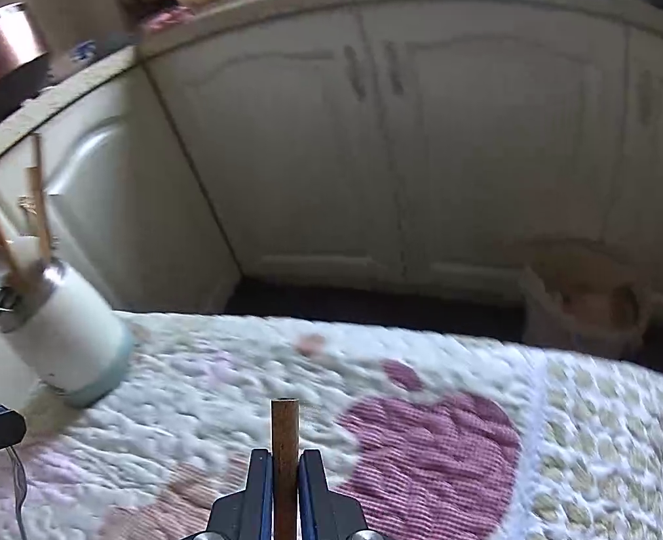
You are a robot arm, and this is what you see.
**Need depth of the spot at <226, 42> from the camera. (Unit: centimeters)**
67.3 centimeters

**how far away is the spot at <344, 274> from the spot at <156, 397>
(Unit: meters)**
0.763 meters

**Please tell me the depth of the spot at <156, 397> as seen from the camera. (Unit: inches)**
12.2 inches

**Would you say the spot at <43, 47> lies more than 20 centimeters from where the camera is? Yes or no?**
Yes

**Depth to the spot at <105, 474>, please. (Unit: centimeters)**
25.8 centimeters

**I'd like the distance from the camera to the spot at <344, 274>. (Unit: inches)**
41.1 inches

